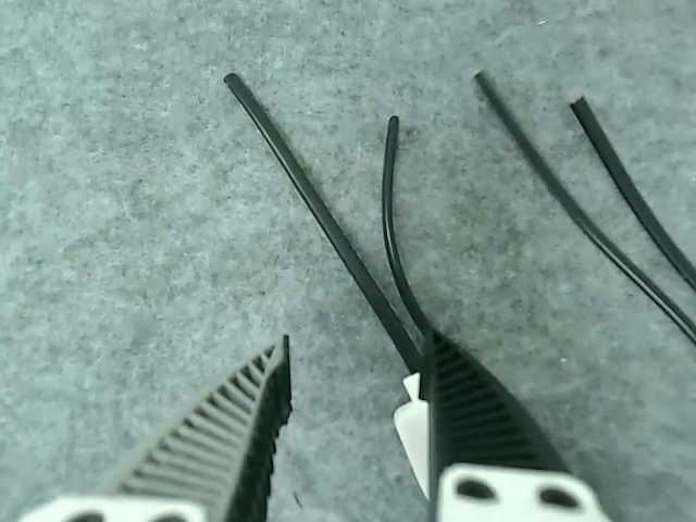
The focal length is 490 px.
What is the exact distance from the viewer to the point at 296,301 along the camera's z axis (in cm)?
16.6

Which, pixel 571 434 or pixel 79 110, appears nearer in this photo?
pixel 571 434

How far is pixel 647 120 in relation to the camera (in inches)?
6.91

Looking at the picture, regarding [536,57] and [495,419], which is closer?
[495,419]

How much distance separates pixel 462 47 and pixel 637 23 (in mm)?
67

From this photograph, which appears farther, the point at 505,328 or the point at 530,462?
the point at 505,328

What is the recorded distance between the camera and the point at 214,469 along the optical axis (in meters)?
0.081

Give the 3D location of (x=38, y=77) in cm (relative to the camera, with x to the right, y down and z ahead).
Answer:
(-11.7, -7.0, 18.8)

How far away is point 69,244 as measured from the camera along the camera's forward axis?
0.569 ft

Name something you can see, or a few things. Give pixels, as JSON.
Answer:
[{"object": "black cable", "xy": [317, 212]}]

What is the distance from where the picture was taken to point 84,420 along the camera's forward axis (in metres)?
0.161

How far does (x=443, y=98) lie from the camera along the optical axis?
7.08 inches

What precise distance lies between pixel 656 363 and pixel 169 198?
0.173 m

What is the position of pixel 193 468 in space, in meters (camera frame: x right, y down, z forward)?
(-0.025, 0.034, 0.081)

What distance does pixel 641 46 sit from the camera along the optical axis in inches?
7.15

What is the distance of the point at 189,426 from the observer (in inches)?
3.59

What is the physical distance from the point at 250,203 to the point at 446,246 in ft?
0.230

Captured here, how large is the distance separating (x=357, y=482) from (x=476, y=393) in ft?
0.239
